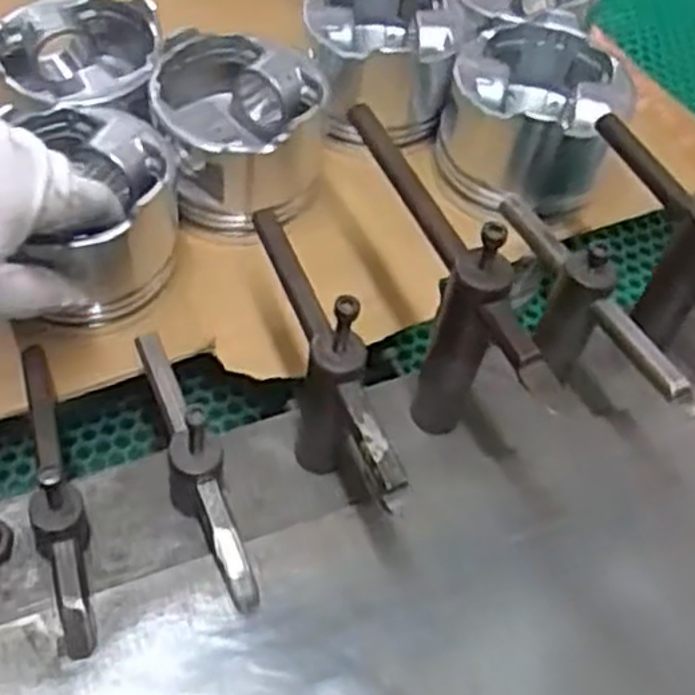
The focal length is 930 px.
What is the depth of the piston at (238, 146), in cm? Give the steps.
Edges: (238, 33), (238, 236)
Physical size: about 11.8 cm
Apparent size = 236 - 33 = 203 px
Distance = focal length * physical size / apparent size = 930 * 11.8 / 203 = 54.1 cm
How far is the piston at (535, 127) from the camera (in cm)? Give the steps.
Edges: (548, 15), (546, 218)
Physical size: about 12.5 cm
Apparent size = sqrt((548 - 546)^2 + (218 - 15)^2) = 203 px
Distance = focal length * physical size / apparent size = 930 * 12.5 / 203 = 57.3 cm
